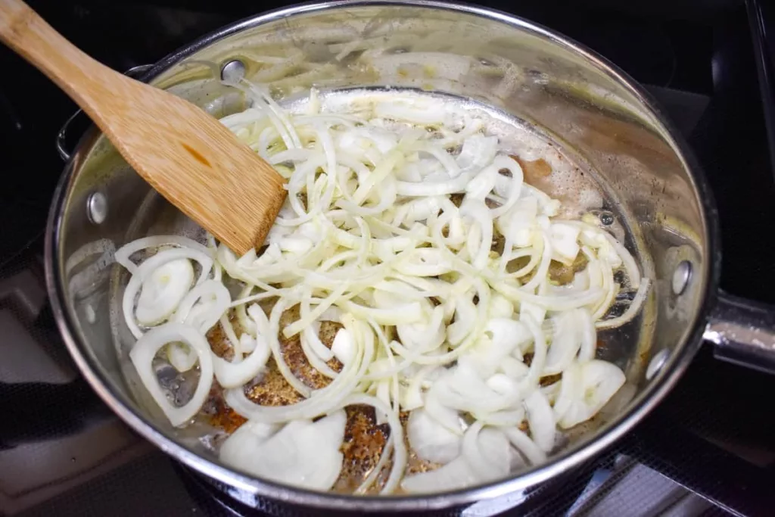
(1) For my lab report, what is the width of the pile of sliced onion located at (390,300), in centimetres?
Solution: 21.7 centimeters
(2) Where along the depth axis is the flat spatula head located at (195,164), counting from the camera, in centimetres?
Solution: 42.1 centimeters
